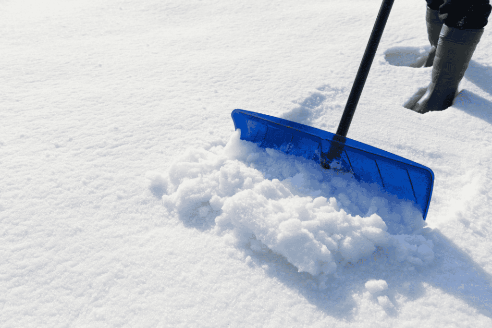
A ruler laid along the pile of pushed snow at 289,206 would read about 0.72 m.
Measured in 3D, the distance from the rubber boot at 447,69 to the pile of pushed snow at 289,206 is 0.86 m.
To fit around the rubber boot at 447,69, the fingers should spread 0.11 m.
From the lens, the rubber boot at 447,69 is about 1.43 m away.
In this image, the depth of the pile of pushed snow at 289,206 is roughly 0.99 m.
